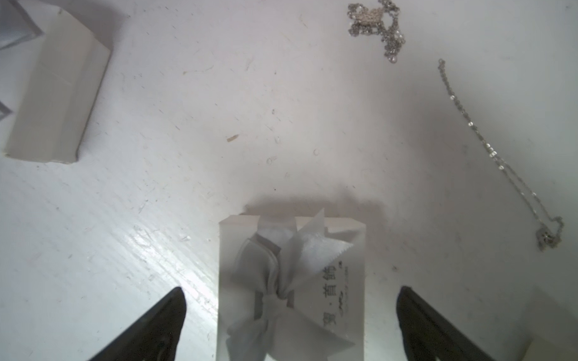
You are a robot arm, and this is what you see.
point <259, 118> to point <339, 317> depth separation ... 3.5 centimetres
point <68, 132> to the bow seen at <256, 266> depth separation ... 2.1 centimetres
distance from camera to point <104, 88> ... 13.5 centimetres
range to point <453, 186> ... 15.1 centimetres
point <328, 197> camera distance ... 14.4 centimetres
point <154, 150> z-depth ... 13.6 centimetres
